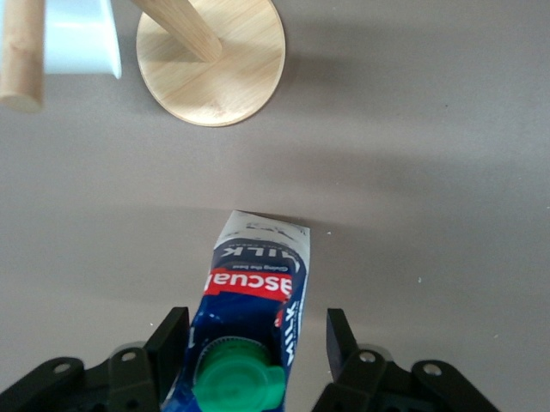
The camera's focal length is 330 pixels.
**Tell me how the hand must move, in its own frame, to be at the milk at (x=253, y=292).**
Left by 0.0 centimeters; up by 2.7 centimeters; back by 1.5 centimeters.

